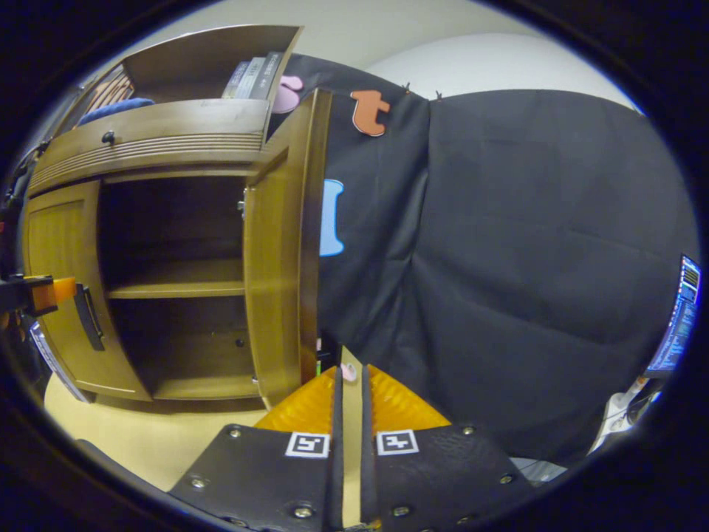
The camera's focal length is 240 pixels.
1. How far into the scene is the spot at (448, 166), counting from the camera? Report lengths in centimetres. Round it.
82 centimetres
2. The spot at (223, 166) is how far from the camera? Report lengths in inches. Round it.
11 inches
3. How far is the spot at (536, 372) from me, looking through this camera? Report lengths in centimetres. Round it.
53 centimetres
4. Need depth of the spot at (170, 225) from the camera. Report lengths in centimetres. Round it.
46 centimetres
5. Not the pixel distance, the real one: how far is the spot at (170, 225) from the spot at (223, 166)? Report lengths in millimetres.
330 millimetres
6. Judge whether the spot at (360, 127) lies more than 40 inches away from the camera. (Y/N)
N
